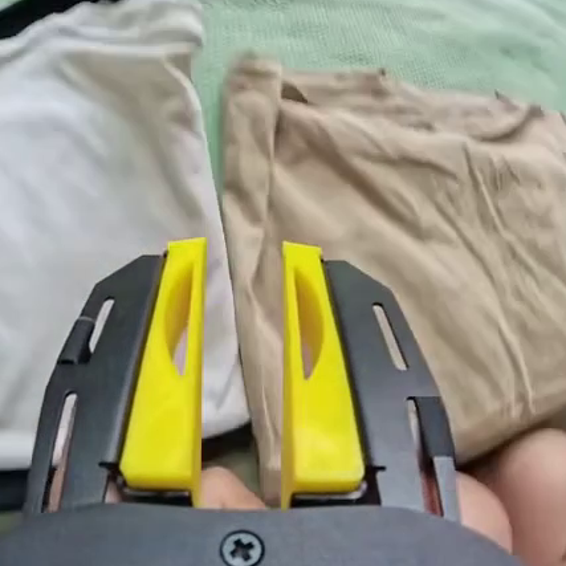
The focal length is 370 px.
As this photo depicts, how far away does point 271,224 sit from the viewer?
305 millimetres

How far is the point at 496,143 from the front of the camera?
0.410m

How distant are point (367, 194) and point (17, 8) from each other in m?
0.357

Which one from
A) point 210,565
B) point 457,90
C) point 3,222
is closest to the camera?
point 210,565

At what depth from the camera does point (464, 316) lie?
34.0cm

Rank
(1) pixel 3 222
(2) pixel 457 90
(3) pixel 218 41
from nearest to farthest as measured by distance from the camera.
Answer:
1. (1) pixel 3 222
2. (3) pixel 218 41
3. (2) pixel 457 90

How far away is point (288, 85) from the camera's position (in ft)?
1.080

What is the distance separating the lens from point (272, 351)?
28.5 centimetres

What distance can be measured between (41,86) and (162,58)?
0.312 feet

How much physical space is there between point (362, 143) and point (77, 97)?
0.256 meters

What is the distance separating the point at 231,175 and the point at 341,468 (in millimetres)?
270

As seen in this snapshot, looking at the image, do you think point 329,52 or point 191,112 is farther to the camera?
point 329,52

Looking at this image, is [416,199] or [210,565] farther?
[416,199]

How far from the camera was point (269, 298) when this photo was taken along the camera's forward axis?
29.5 centimetres

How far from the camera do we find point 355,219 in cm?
32.9

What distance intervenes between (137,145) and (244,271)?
12.5 centimetres

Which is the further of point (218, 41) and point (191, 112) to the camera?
point (218, 41)

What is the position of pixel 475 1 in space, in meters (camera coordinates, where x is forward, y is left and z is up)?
(0.488, -0.346, 0.477)

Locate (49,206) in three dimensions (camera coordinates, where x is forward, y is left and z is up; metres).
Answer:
(0.204, 0.148, 0.048)

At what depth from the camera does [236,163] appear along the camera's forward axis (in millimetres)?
303

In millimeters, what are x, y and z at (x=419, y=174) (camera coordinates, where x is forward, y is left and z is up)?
(363, -143, 111)

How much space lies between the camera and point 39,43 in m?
0.207

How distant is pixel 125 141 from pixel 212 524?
0.770 ft
